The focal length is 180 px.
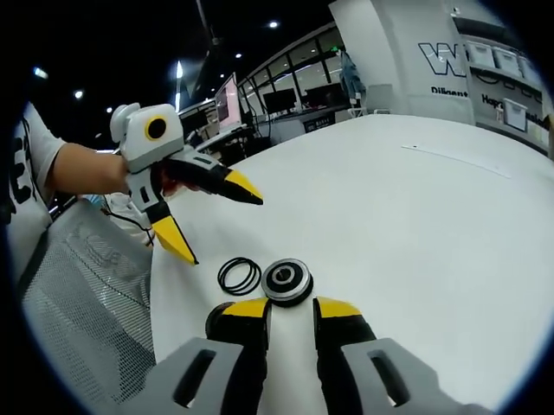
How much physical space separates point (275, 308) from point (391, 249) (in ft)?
0.40

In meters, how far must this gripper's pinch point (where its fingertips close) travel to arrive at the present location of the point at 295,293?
0.009

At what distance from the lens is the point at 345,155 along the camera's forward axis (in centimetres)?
39.7

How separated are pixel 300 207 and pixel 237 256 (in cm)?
11.2

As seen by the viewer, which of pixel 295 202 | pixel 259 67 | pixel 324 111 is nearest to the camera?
pixel 295 202

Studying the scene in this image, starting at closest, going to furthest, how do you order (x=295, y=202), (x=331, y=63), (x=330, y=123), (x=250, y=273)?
(x=250, y=273) → (x=295, y=202) → (x=330, y=123) → (x=331, y=63)

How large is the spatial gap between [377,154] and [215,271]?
15.25 inches

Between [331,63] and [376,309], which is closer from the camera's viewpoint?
[376,309]

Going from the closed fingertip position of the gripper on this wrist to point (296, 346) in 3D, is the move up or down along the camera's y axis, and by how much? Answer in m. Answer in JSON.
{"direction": "down", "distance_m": 0.036}

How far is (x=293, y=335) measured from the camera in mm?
116

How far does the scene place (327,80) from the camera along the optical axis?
2.89 meters

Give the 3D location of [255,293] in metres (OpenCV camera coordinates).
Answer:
(-0.028, 0.077, 0.160)

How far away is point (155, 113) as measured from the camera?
13.5 cm

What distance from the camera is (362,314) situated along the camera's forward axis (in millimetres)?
114

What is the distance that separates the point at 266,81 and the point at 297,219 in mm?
4972

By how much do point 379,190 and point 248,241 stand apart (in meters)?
0.20

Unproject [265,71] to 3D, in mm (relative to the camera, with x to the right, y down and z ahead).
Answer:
(-502, -3614, 3655)

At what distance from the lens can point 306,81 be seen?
3215mm

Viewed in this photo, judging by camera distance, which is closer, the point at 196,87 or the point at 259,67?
the point at 196,87

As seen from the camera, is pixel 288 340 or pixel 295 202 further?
pixel 295 202

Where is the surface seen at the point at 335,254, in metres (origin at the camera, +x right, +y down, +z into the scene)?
(0.050, 0.042, 0.173)

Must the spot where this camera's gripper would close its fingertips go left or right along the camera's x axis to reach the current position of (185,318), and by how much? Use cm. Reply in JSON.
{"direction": "left", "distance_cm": 10.7}

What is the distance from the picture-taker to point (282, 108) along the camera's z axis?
2305 mm

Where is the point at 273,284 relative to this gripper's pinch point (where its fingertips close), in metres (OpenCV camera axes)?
(-0.013, -0.002, 0.018)

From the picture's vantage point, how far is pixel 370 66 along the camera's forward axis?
1.58 meters

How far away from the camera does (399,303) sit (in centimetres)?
10.8

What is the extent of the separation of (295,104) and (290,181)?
241.0 cm
